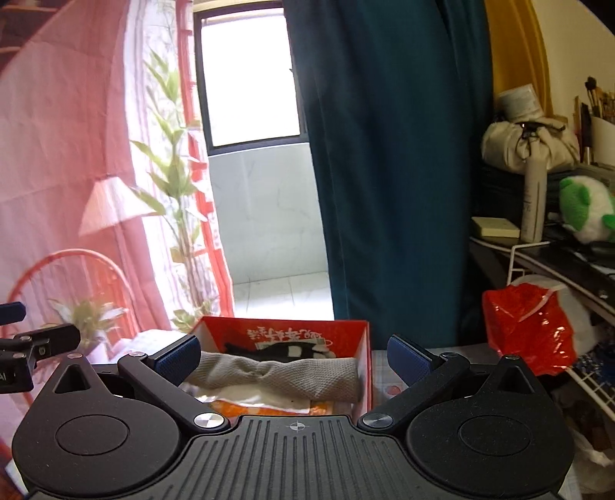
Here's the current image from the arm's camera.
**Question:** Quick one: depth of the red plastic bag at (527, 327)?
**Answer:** ~29.4 cm

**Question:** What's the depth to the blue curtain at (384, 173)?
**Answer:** ~45.5 cm

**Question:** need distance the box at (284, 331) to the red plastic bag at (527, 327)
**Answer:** ~39.5 cm

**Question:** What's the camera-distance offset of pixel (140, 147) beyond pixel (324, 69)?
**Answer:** ~28.3 cm

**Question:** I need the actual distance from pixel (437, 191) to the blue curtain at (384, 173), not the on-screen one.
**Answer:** ~9.7 cm

